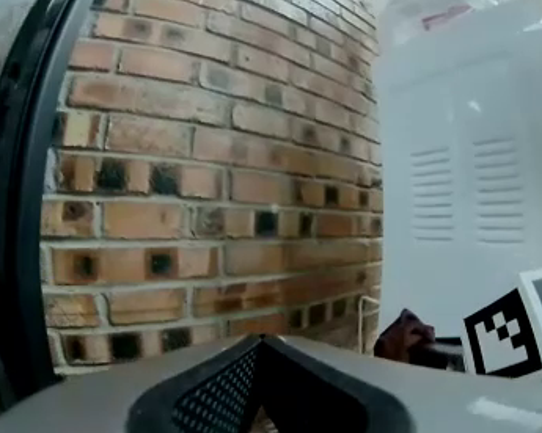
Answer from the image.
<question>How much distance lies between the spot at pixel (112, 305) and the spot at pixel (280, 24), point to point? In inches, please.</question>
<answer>23.7in</answer>
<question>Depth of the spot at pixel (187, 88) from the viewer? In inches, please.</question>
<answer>12.9in</answer>
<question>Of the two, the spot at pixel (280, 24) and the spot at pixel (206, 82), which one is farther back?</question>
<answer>the spot at pixel (280, 24)</answer>
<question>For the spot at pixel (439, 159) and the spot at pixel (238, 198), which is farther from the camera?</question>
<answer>the spot at pixel (238, 198)</answer>
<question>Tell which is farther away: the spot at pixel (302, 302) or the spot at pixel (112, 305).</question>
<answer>the spot at pixel (302, 302)</answer>
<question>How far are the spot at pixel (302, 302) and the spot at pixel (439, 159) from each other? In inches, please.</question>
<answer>13.0in</answer>
